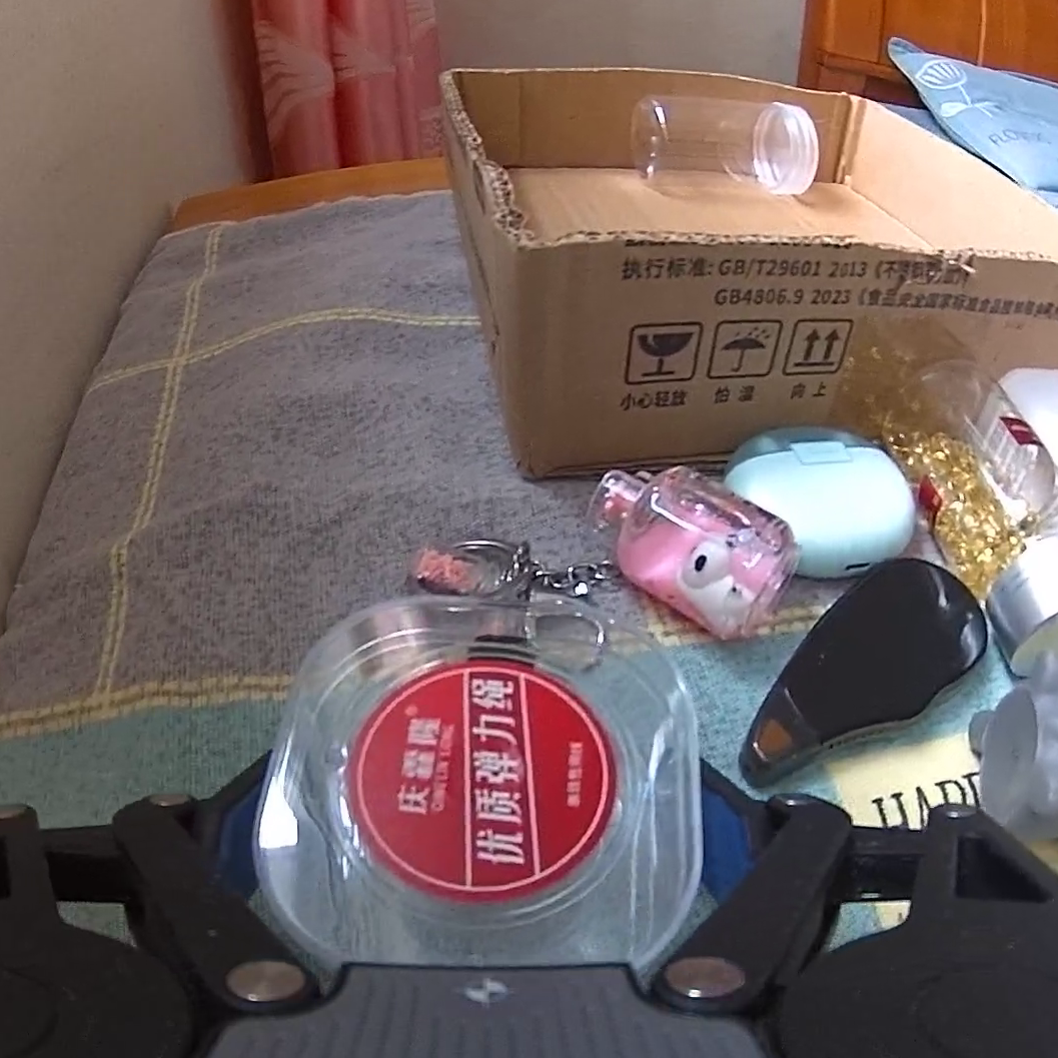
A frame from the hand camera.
(1) From the red round label at [479, 772], how far is the cardboard box at [652, 325]?
Options: 73 millimetres | 121 millimetres
Solution: 121 millimetres
(2) What does the red round label at [479, 772] measure across?
Options: 86 millimetres | 43 millimetres
Solution: 43 millimetres
(3) Report the depth value at the red round label at [479, 772].
Options: 233 millimetres | 116 millimetres
Solution: 116 millimetres
(4) Find the depth of the cardboard box at [652, 325].
Options: 85 millimetres | 178 millimetres
Solution: 178 millimetres
